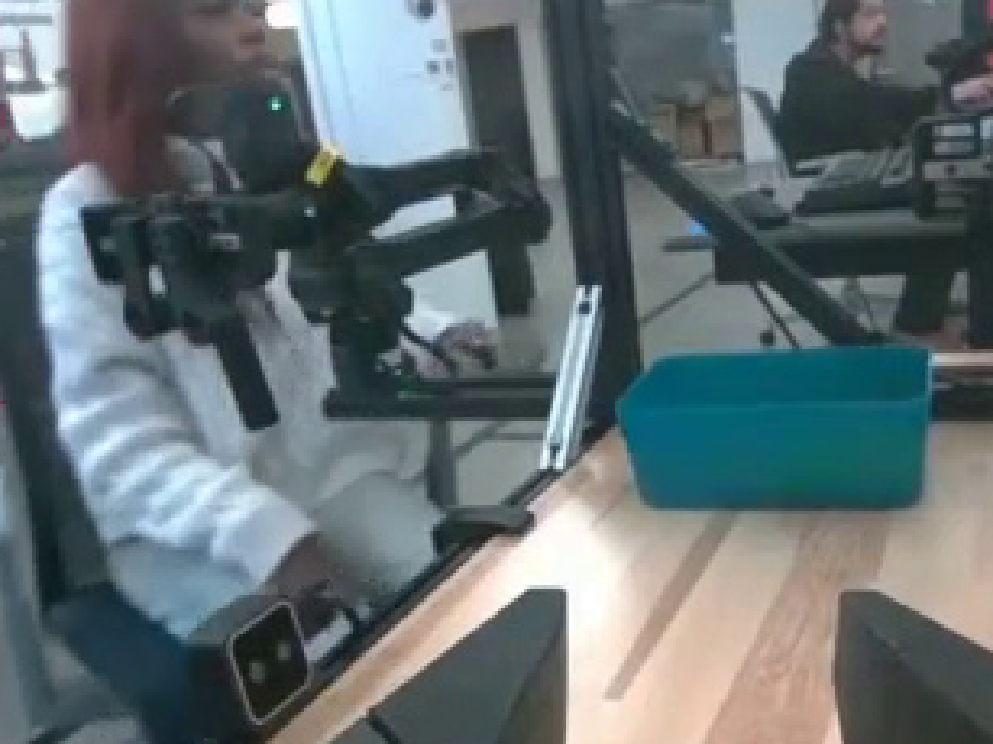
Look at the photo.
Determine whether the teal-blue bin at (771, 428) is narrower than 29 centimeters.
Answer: yes
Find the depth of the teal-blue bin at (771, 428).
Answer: 60.6 centimeters
